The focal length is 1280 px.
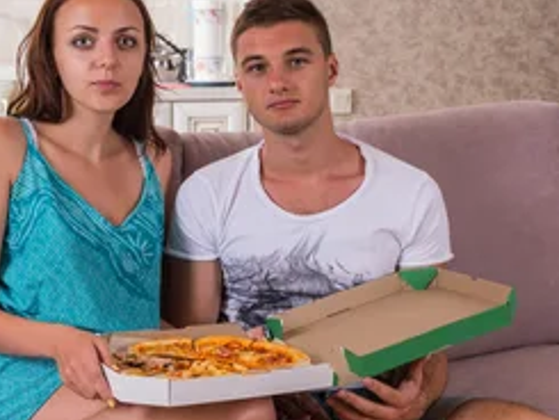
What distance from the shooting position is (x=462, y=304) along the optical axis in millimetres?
1829

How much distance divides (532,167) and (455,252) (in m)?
0.26

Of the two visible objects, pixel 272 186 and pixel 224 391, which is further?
pixel 272 186

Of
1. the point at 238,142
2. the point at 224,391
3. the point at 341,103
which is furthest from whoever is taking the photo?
the point at 341,103

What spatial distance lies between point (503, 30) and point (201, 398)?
315 cm

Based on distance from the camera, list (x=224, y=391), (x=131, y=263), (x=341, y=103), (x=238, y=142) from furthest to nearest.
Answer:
1. (x=341, y=103)
2. (x=238, y=142)
3. (x=131, y=263)
4. (x=224, y=391)

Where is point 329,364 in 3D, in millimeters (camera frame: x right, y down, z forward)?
(65, 200, 1679)

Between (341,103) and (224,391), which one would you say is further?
(341,103)

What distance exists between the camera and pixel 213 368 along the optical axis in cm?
165

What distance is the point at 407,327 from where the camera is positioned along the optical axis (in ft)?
5.73

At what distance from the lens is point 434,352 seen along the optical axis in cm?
184

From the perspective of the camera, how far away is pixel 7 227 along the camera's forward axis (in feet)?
6.41

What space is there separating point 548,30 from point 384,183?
2.67 meters

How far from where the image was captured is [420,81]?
14.5 feet

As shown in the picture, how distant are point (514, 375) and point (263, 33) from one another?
31.2 inches

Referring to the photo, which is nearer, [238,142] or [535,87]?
[238,142]

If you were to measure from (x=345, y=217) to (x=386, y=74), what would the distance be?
94.9 inches

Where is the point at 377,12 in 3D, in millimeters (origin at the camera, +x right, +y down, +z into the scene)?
(333, -669, 4331)

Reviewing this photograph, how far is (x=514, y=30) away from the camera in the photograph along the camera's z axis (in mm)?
4503

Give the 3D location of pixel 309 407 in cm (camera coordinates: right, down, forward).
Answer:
(4, 29, 192)

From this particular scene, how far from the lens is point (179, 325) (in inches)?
83.4

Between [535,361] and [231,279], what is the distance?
2.21 feet

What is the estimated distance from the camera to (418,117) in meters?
2.48
